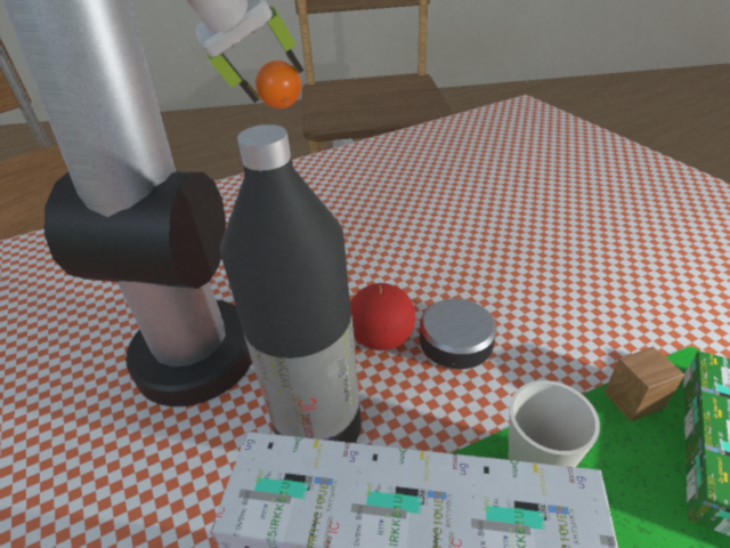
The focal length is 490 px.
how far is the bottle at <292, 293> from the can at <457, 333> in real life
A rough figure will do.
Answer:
approx. 264 millimeters
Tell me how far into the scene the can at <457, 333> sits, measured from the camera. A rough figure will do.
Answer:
approx. 539 millimeters
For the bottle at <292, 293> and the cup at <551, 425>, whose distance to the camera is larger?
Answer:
the cup
